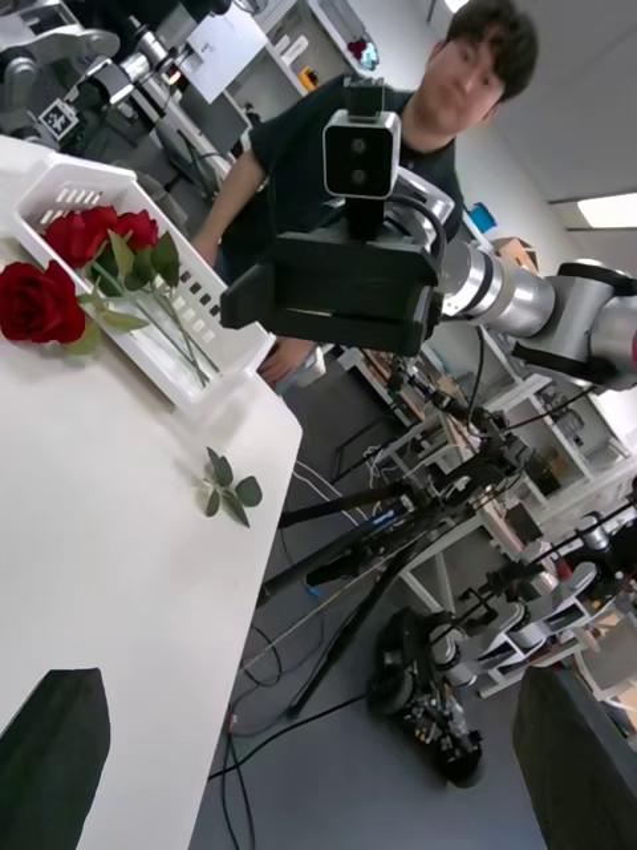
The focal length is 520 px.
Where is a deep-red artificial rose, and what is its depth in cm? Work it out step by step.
Position in the image: (140, 231)
Edge pixels: (132, 213), (141, 248)
Size in the image = sqrt((141 - 132)**2 + (248 - 213)**2) = 36 px
Physical size ~ 5.2 cm
Depth = focal length * physical size / size in the image = 520 * 5.2 / 36 = 75.1 cm
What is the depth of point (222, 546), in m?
0.628
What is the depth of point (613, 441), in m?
5.800
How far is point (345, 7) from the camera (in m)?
4.731
